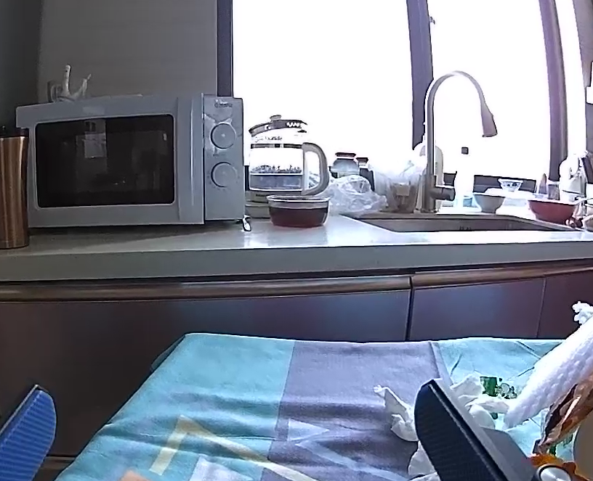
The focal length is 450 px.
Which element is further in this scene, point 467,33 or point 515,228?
point 467,33

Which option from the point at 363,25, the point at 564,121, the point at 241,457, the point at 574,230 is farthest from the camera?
the point at 564,121

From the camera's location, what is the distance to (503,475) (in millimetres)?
72

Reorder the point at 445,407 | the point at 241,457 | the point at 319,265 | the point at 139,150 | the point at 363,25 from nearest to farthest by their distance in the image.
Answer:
the point at 445,407
the point at 241,457
the point at 319,265
the point at 139,150
the point at 363,25

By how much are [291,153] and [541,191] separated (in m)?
1.086

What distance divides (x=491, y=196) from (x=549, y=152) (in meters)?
0.557

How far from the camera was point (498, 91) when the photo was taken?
155.3 centimetres

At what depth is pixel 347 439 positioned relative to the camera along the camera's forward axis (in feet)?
1.043

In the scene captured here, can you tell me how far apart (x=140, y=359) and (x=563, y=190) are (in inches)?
65.37

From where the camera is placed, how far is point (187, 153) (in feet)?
2.525

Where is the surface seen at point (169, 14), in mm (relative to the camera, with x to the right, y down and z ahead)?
(-332, -634, 1096)

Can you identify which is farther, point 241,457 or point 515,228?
point 515,228

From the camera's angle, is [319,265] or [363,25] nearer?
[319,265]

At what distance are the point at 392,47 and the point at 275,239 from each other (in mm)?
991

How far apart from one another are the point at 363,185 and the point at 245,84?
47.8 cm

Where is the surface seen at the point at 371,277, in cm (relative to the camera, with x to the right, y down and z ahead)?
(12.4, 5.9, 72.5)

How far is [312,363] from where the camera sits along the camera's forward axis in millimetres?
460

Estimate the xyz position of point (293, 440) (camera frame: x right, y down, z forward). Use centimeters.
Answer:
(0.1, 15.3, 32.1)

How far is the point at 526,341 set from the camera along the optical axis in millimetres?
491

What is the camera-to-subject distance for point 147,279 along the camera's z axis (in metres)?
0.636

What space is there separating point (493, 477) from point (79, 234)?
836 mm

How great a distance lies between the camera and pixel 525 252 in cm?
80.3

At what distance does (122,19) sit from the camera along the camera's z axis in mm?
1059
